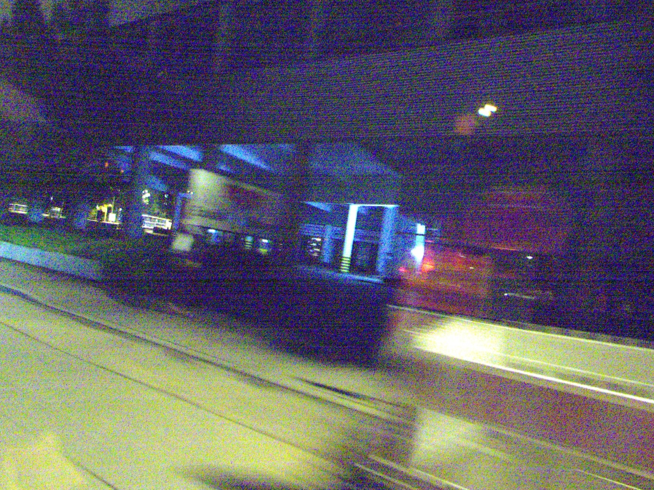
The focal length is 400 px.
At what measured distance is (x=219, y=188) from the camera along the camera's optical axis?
36.2 ft

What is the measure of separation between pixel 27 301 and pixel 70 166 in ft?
26.2

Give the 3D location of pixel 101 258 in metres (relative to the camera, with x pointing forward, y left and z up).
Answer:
(10.72, 6.15, -0.36)

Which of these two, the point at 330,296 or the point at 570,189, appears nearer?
the point at 330,296

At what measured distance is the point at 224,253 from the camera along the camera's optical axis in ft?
38.5

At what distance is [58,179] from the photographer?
13.6 m

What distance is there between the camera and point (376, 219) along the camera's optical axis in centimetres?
4242

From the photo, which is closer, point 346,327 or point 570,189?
point 346,327

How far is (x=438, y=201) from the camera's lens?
72.8 feet

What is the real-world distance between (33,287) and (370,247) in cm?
3679

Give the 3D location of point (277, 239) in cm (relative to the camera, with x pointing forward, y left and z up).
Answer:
(1282, 160, 18)

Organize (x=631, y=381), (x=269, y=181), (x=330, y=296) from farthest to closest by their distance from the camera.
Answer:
(x=269, y=181)
(x=330, y=296)
(x=631, y=381)

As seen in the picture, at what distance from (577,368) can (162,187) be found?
37135mm

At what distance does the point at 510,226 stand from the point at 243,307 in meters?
6.87

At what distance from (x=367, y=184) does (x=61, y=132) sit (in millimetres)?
18799

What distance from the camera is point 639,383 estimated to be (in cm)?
376

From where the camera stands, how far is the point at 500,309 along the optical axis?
17.8m

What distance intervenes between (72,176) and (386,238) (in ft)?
87.0

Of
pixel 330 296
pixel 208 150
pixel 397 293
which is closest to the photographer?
pixel 330 296

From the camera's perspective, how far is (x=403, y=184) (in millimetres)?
23172

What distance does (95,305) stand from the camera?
7.74 m

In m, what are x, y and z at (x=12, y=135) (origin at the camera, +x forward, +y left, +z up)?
(13.61, 10.95, 3.66)
